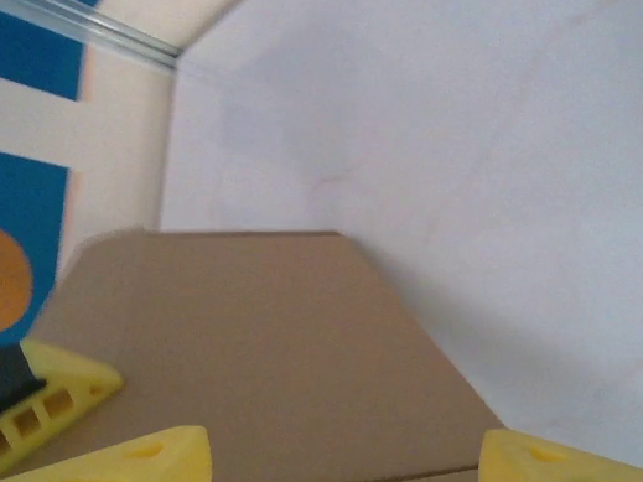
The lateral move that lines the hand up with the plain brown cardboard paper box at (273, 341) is 4 centimetres left.
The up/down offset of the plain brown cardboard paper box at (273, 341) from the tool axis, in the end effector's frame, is 7 centimetres down.
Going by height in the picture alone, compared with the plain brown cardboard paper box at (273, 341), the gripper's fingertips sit lower.
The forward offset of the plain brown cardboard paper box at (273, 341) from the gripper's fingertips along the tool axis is 14 centimetres.
